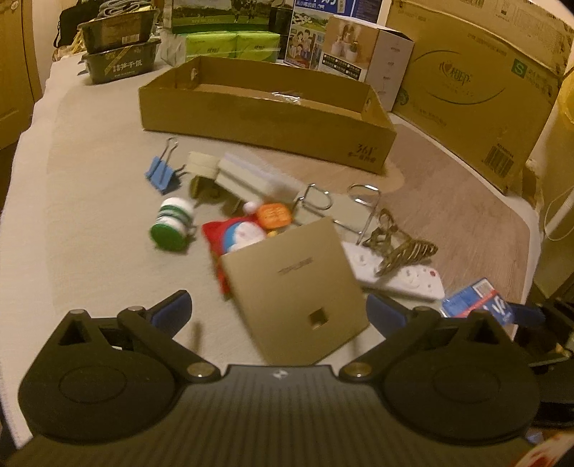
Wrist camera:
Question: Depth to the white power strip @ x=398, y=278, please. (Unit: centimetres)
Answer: roughly 21 cm

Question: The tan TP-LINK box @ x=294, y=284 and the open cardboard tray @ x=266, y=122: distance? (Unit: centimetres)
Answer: roughly 21 cm

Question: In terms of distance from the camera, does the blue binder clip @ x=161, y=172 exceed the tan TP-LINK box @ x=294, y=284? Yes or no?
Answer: yes

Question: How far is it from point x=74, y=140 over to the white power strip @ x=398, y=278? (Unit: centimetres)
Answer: roughly 45 cm

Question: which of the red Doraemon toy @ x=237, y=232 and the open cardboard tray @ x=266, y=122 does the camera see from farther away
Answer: the open cardboard tray

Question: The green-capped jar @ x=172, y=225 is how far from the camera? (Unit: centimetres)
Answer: roughly 19 cm

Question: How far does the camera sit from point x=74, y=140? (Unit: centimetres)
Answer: roughly 29 cm

